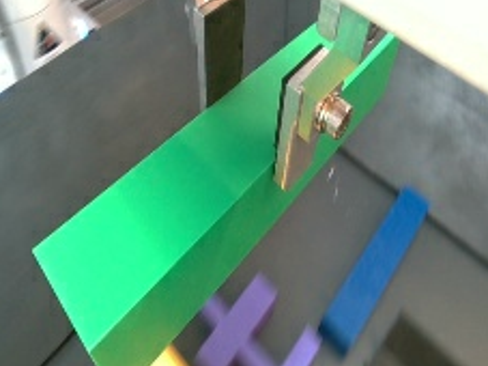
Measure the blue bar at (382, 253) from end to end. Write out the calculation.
Actual size ≈ 19.8 cm
Endpoints: (332, 343), (416, 195)
Size in pixels = √((416 − 332)² + (343 − 195)²) = 170 px
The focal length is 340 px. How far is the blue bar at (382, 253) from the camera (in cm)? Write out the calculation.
Depth = focal length × actual size / size in pixels = 340 × 19.8 / 170 = 39.6 cm
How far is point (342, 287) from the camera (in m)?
0.391
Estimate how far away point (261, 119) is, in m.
0.171
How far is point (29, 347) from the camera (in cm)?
36.9
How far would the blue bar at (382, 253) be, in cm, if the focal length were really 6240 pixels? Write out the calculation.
Depth = focal length × actual size / size in pixels = 6240 × 19.8 / 170 = 726.8 cm
